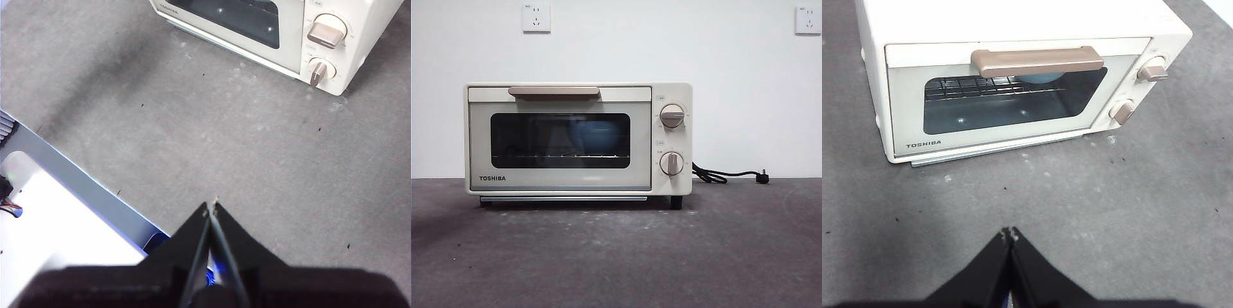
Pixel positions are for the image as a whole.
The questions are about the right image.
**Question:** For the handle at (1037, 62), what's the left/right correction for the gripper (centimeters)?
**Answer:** 2.6 cm to the right.

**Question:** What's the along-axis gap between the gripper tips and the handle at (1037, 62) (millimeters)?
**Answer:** 219 mm.

